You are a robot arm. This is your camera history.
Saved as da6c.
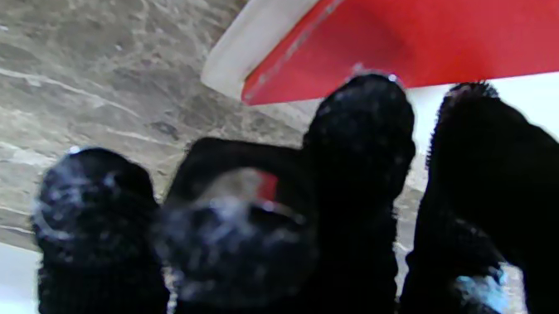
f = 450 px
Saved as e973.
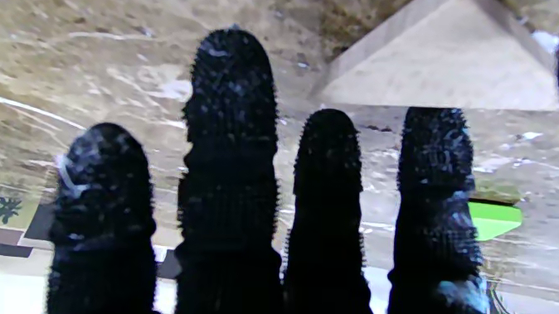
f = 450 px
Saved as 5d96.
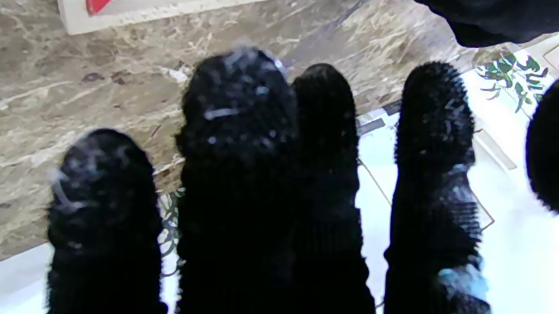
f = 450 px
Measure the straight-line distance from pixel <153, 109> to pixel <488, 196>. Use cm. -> 46.5 cm
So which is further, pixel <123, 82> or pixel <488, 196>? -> Pixel <488, 196>
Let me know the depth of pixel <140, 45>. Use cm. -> 28.1 cm
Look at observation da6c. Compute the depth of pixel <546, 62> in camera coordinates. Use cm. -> 12.2 cm
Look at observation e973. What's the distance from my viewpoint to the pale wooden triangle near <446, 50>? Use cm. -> 10.5 cm
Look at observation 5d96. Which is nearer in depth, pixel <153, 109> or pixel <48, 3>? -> Pixel <48, 3>
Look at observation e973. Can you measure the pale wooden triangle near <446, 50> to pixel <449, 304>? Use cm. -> 6.3 cm
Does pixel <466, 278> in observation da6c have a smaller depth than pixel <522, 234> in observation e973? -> Yes
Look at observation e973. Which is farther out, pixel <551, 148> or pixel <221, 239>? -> Pixel <551, 148>
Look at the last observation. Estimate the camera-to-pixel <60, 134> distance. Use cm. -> 31.7 cm
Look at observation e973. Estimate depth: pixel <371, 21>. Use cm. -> 11.0 cm
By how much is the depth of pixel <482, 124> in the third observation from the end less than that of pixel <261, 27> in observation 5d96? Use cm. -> 23.7 cm
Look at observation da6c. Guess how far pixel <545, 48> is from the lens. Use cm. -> 11.7 cm
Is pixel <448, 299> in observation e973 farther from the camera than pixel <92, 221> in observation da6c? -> Yes
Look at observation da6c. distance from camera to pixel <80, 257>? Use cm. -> 9.0 cm
